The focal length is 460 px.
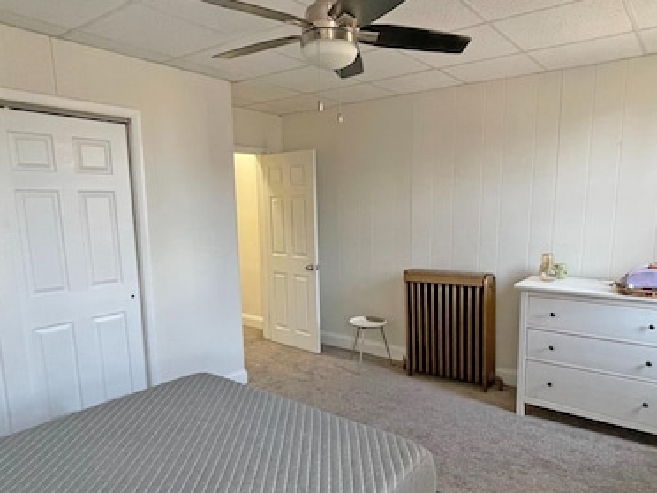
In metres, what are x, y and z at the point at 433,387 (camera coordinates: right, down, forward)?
(0.86, 1.14, 3.56)

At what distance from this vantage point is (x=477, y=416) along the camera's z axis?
3020mm

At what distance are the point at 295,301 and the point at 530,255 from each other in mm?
2312

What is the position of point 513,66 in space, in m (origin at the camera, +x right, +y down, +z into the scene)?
(1.27, -1.21, 3.15)

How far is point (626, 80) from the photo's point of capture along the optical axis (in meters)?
2.96

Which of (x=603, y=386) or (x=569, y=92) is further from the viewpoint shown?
(x=569, y=92)

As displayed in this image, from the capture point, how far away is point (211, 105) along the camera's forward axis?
3.58 metres

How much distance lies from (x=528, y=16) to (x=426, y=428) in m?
2.42

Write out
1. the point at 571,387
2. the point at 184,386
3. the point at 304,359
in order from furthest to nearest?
the point at 304,359 > the point at 571,387 > the point at 184,386

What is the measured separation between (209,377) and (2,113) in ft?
5.84

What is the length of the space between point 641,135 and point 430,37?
1.99 m

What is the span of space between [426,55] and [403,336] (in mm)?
2370

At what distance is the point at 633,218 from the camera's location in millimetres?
2955

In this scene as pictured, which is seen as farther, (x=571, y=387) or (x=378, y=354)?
(x=378, y=354)

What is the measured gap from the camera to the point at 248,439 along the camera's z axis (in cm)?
174

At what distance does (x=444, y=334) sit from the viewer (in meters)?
3.66

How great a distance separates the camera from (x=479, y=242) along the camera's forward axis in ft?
12.0

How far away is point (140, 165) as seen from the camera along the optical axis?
10.5 ft

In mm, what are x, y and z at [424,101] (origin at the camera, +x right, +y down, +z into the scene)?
(826, -1184, 3901)

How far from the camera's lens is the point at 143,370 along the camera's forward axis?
3254 mm

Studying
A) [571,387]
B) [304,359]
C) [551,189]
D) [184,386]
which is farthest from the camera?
[304,359]

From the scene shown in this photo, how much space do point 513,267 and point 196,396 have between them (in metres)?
2.51
